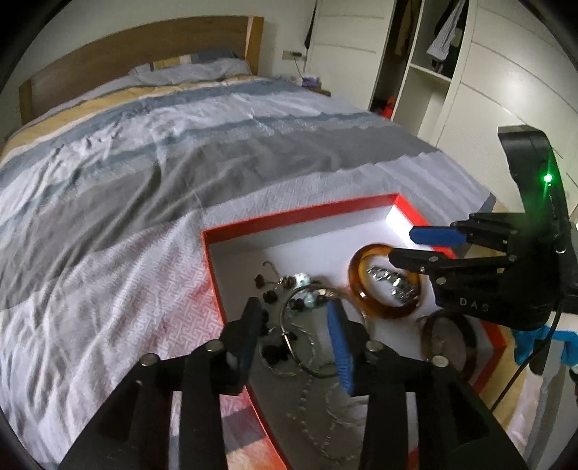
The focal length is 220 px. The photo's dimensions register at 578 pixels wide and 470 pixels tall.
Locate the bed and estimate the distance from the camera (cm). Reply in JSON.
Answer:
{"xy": [145, 163], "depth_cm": 27.3}

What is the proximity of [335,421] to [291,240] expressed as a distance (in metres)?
0.153

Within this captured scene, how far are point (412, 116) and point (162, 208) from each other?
1751 mm

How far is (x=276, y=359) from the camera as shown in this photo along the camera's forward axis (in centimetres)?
13.4

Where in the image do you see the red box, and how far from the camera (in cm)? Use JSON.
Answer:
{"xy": [296, 217], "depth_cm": 18.5}

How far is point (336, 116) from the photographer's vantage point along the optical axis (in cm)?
51.2

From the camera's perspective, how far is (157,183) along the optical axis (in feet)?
0.786

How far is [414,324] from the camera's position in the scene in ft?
0.542

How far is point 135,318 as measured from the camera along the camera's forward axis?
0.432 ft

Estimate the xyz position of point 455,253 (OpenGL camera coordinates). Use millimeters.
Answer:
(203, -9, -226)

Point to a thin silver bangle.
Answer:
[307, 325]

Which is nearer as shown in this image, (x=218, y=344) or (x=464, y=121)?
(x=218, y=344)

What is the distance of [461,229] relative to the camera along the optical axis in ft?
0.501

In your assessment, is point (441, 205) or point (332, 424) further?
point (441, 205)

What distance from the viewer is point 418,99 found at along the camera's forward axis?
1.178 meters

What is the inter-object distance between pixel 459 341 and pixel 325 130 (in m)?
0.435

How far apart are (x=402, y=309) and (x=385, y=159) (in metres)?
0.303

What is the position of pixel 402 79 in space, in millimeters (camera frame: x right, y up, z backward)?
(718, 1097, -1032)

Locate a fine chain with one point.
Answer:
(303, 399)

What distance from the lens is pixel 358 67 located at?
114.2cm

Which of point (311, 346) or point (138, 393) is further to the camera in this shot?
point (311, 346)
